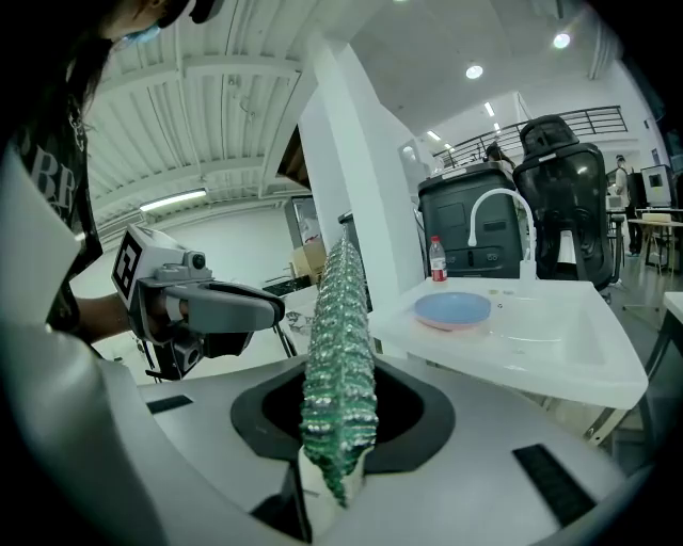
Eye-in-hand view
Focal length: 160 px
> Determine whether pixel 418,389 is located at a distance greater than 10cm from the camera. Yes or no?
No
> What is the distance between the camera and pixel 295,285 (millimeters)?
About 1604mm
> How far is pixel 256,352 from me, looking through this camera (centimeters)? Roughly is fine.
About 198cm
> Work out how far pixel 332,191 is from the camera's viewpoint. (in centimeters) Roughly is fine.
About 156cm
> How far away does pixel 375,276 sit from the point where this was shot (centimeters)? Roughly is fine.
About 83cm
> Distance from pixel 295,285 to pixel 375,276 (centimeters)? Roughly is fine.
About 102cm
